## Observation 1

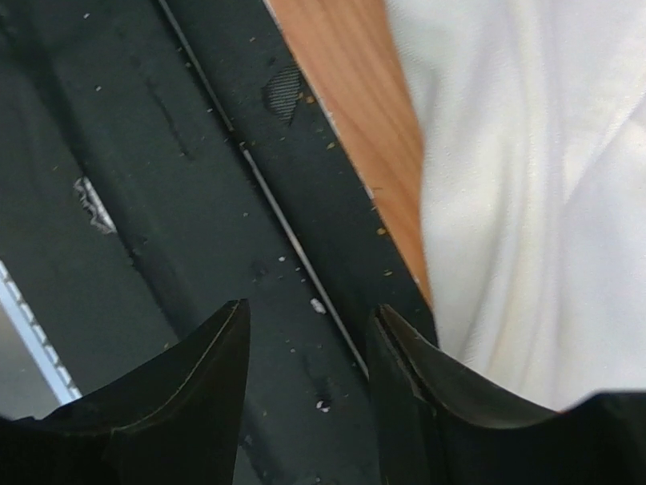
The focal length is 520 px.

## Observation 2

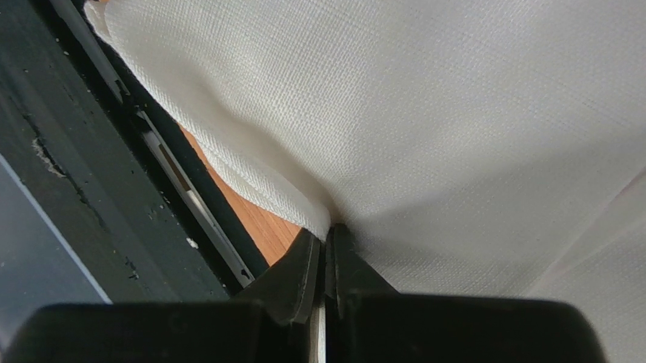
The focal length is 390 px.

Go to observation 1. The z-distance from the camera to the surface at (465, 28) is 8 inches.
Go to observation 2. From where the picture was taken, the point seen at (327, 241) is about 5 inches away.
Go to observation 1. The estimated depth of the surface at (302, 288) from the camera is 9 inches.
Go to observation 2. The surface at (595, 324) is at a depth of 5 inches.
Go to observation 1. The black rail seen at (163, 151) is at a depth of 8 inches.
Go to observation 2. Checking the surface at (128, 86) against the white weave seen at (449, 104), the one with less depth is the white weave seen at (449, 104).
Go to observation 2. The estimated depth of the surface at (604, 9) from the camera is 4 inches.
